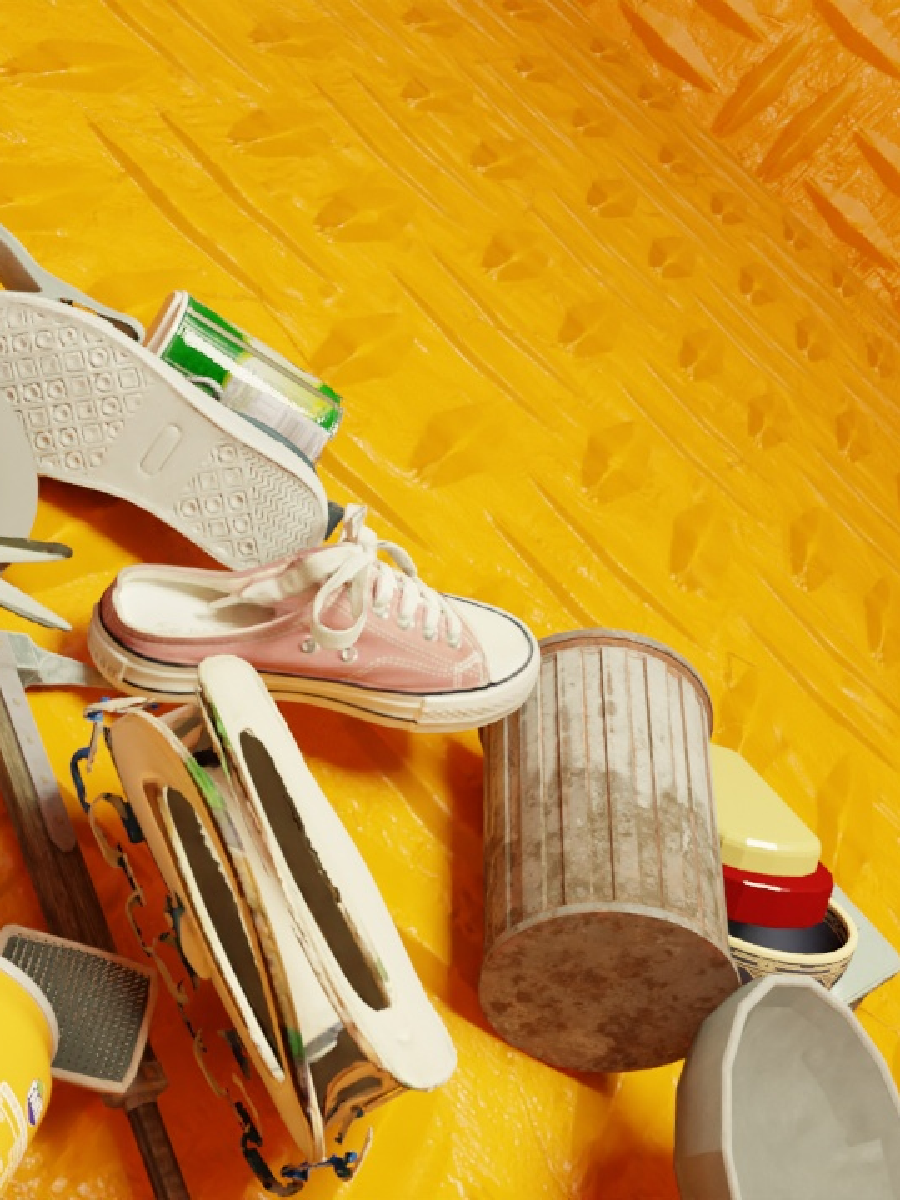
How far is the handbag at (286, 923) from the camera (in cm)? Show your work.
Edges: (109, 701), (351, 1178)
Real size across the line of sight ≈ 19.8 cm
Size in pixels = sqrt((351 - 109)^2 + (1178 - 701)^2) = 535 px
Focal length ≈ 1530 px
Distance from the camera = focal length * real size / size in pixels = 1530 * 19.8 / 535 = 56.6 cm
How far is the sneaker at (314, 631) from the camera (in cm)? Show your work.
Edges: (94, 606), (539, 660)
Real size across the line of sight ≈ 21.8 cm
Size in pixels = sqrt((539 - 94)^2 + (660 - 606)^2) = 448 px
Distance from the camera = focal length * real size / size in pixels = 1530 * 21.8 / 448 = 74.5 cm
